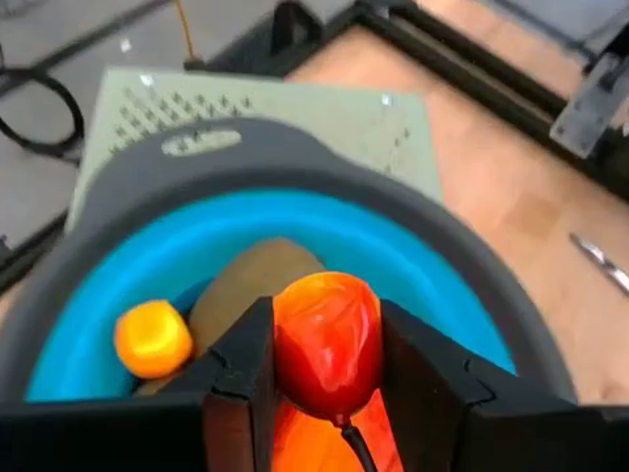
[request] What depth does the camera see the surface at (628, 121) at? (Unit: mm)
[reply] The camera is 486 mm from the surface at (628, 121).
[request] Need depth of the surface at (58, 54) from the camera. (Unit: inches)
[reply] Around 60.5 in.
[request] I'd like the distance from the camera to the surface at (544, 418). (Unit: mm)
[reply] Looks like 45 mm.
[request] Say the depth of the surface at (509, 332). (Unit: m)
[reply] The camera is 0.170 m from the surface at (509, 332).
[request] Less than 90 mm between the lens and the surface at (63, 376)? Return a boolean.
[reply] false
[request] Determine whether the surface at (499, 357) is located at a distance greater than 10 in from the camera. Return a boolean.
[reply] false
